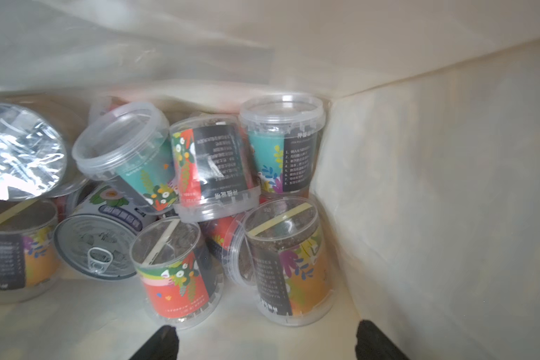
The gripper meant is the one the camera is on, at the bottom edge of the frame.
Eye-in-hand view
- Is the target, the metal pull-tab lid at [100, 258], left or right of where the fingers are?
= left
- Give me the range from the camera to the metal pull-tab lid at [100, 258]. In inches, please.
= 8.3
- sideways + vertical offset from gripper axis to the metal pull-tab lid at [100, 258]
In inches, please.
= left by 5.9 / down by 1.8
